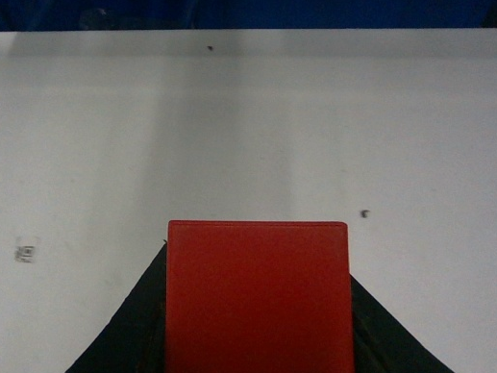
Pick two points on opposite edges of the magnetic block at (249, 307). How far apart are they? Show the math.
Real span ≈ 3.4 cm
Opposite edges: (166, 307), (350, 307)
Span in pixels = 350 - 166 = 184 px
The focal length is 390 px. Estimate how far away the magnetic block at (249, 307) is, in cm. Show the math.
Distance from the camera = focal length * real span / span in pixels = 390 * 3.4 / 184 = 7.2 cm
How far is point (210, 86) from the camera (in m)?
0.34
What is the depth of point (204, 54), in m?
0.36
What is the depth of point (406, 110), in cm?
31.1
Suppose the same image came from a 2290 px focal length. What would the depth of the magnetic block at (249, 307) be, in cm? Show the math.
Distance from the camera = focal length * real span / span in pixels = 2290 * 3.4 / 184 = 42.3 cm
